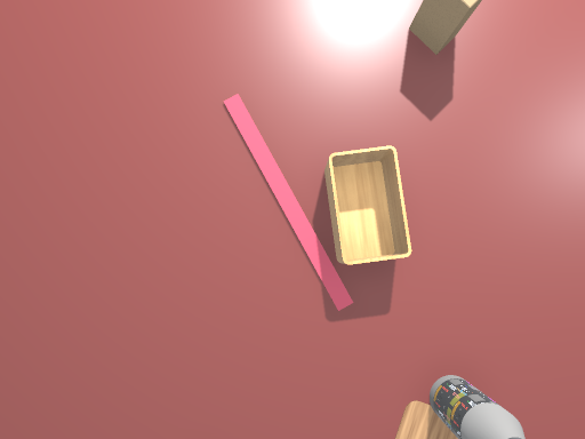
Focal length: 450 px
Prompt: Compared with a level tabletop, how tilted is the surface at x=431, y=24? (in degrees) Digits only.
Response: 90

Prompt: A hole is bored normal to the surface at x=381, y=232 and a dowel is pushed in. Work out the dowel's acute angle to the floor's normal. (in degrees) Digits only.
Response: 0

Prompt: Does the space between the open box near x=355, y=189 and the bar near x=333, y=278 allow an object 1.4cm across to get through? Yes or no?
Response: No

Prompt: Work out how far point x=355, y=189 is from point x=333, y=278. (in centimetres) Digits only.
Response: 10.9

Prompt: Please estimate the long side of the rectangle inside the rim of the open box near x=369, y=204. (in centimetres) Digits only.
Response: 11.2

